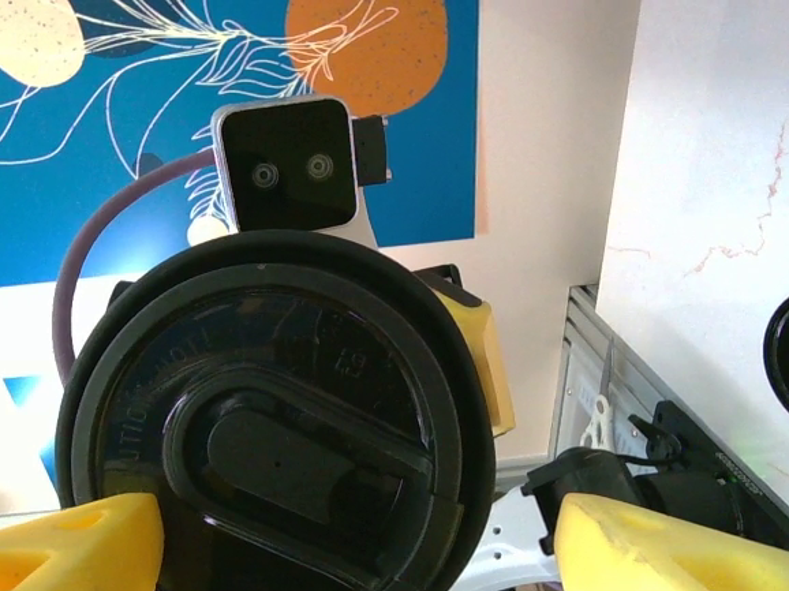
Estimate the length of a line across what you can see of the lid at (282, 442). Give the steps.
True size ~ 7.9 cm
Edge pixels: (58, 442), (492, 442)
Size in pixels = 492 - 58 = 434 px
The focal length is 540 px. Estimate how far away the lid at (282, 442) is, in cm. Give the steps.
Depth = focal length * true size / size in pixels = 540 * 7.9 / 434 = 9.8 cm
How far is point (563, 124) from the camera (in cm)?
57.4
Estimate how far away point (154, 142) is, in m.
0.560
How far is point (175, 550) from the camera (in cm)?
9.3
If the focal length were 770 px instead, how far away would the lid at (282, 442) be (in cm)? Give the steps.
Depth = focal length * true size / size in pixels = 770 * 7.9 / 434 = 14.0 cm
